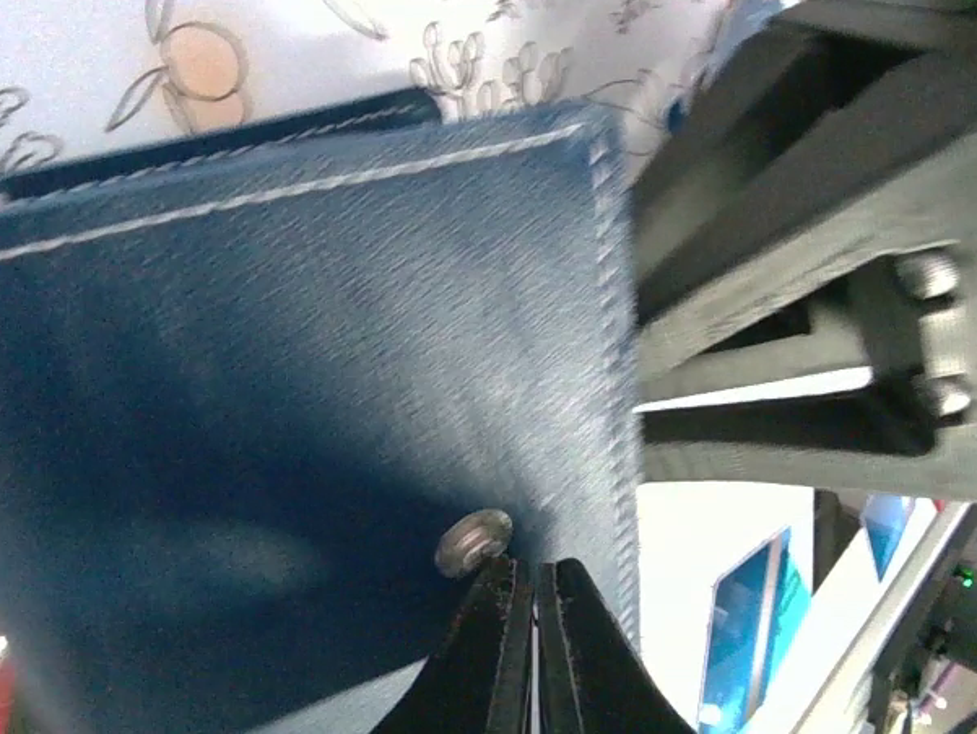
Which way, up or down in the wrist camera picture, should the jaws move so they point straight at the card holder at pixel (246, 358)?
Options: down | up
up
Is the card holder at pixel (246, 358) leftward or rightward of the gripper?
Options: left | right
left
